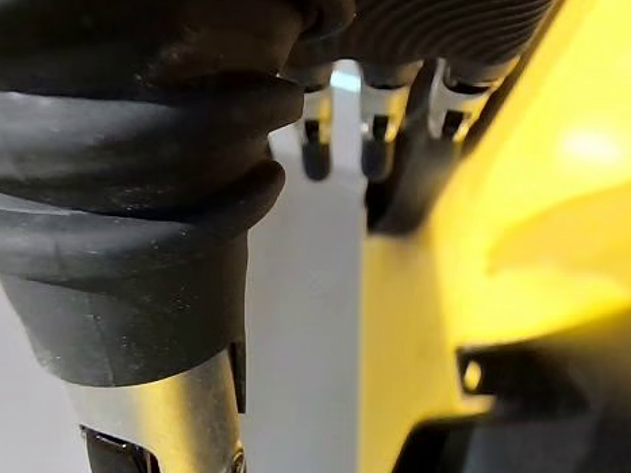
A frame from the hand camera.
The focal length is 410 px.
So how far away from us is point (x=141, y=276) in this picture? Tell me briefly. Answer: About 69 mm.
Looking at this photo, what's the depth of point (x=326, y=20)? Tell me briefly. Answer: Approximately 66 mm.
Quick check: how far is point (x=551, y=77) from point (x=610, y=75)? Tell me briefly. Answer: roughly 34 mm
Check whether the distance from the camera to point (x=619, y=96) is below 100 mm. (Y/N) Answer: N
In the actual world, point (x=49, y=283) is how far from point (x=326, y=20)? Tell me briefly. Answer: Around 62 mm.
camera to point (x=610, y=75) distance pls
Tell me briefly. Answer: Close to 195 mm.
